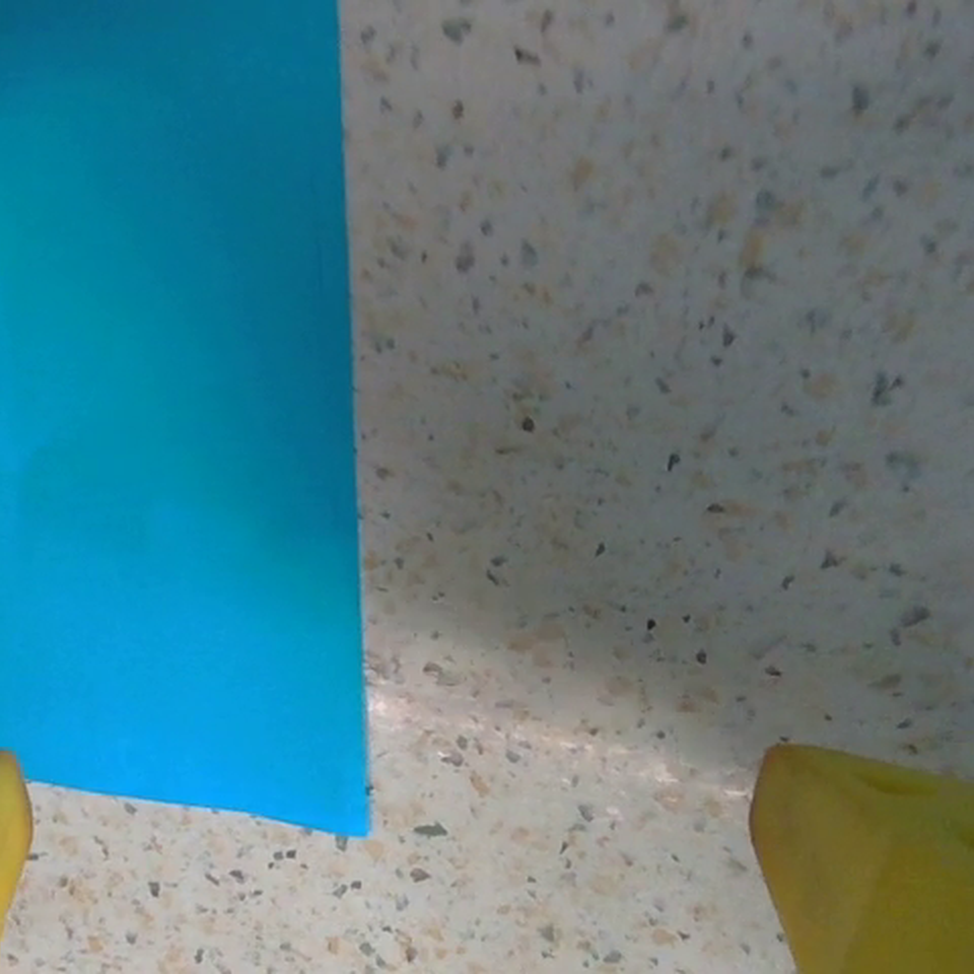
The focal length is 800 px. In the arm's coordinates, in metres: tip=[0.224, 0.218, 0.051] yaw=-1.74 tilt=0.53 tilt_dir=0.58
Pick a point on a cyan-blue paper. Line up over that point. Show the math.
Cyan-blue paper: at (118, 167)
Spot straight below the gripper: (480, 683)
Gap right in the image ≈ -0.067 m
Gap up in the image ≈ 0.091 m
Image right, in the arm's axes = (cos(yaw), sin(yaw)) = (cos(-1.74), sin(-1.74)) = (-0.168, -0.986)
Image up, in the arm's axes = (-sin(yaw), cos(yaw)) = (0.986, -0.168)
Move = gap right × image right + gap up × image up = -0.067 × (-0.168, -0.986) + 0.091 × (0.986, -0.168) = (0.101, 0.051) m
Target = tip + move = (0.224, 0.218) + (0.101, 0.051) = (0.325, 0.269) m
Distance to move = √(0.101² + 0.051²) = 0.113 m
Lined up before the move (within 0.02 m)? 0.113 ≥ 0.02, so no
